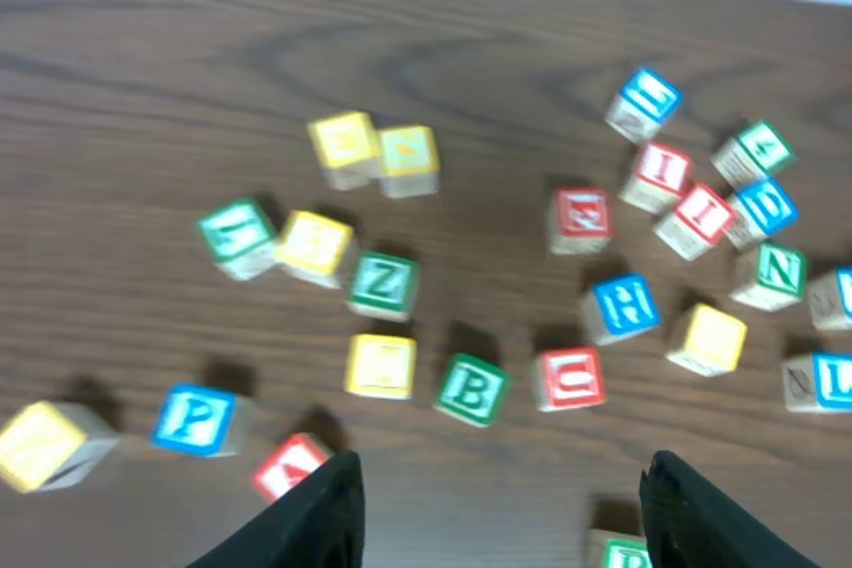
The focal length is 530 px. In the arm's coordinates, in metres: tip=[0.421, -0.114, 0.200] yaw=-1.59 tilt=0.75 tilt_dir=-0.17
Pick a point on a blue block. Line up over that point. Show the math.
Blue block: pixel (196, 413)
Going straight down, the gripper lands at: (444, 461)
Gap right in the image ≈ -0.123 m
Gap up in the image ≈ 0.022 m
Image right, in the arm's axes = (cos(yaw), sin(yaw)) = (cos(-1.59), sin(-1.59)) = (-0.019, -1.000)
Image up, in the arm's axes = (-sin(yaw), cos(yaw)) = (1.000, -0.019)
Move = gap right * image right + gap up * image up = -0.123 * (-0.019, -1.000) + 0.022 * (1.000, -0.019) = (0.024, 0.123) m
New position = tip + move = (0.421, -0.114) + (0.024, 0.123) = (0.445, 0.009) m
Distance to move = sqrt(0.024^2 + 0.123^2) = 0.125 m
Lined up before the move (within 0.02 m)? 0.125 >= 0.02, so no
